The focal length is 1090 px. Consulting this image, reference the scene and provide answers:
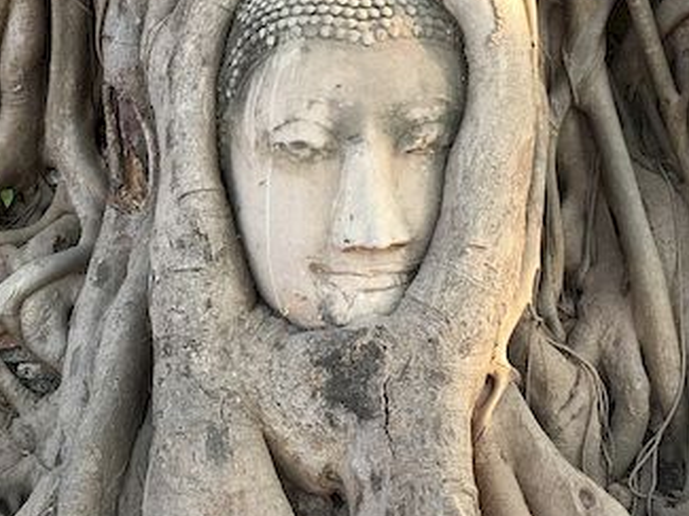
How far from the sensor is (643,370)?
3.15m

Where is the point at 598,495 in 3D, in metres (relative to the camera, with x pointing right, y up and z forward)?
(0.63, -0.59, 2.74)

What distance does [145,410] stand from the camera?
2.88 metres

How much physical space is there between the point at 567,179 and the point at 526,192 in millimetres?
724

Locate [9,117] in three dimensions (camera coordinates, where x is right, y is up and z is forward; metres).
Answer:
(-1.03, 0.43, 3.28)

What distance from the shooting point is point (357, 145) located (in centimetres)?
250

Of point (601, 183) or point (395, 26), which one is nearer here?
point (395, 26)

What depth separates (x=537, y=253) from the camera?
8.80ft

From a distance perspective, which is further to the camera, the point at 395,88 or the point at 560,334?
the point at 560,334

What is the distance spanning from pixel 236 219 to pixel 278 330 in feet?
0.96

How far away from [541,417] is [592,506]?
33 centimetres

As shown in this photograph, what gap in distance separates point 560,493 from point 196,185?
118 centimetres

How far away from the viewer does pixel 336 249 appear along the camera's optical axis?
2.49 m

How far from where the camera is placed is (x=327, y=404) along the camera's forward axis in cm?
249

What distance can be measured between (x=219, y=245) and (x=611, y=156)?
1253 mm

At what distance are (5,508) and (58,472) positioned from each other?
365mm

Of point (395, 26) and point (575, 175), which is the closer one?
point (395, 26)

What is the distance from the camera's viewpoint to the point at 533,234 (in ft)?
8.82

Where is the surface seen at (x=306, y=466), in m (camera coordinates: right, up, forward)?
(-0.09, -0.49, 2.54)

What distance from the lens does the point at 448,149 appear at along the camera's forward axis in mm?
2589

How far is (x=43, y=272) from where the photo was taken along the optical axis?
309 centimetres
